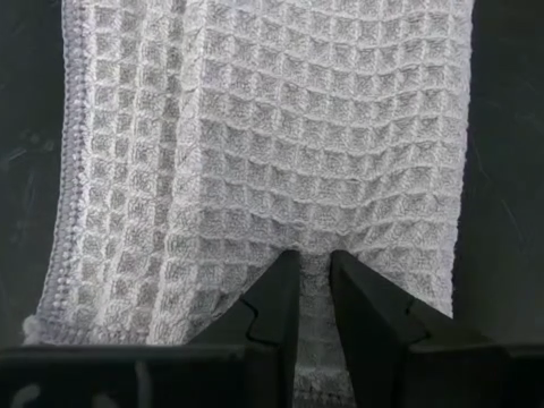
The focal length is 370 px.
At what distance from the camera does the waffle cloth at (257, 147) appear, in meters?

I'd say 0.099 meters.

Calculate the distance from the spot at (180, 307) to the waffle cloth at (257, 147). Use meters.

Approximately 0.047 meters.

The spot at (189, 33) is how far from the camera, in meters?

It's 0.096 meters away.

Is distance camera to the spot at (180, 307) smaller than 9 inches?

Yes.

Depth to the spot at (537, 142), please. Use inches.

Roughly 3.9 inches from the viewpoint.

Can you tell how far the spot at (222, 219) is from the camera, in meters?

The camera is 0.097 meters from the spot at (222, 219).

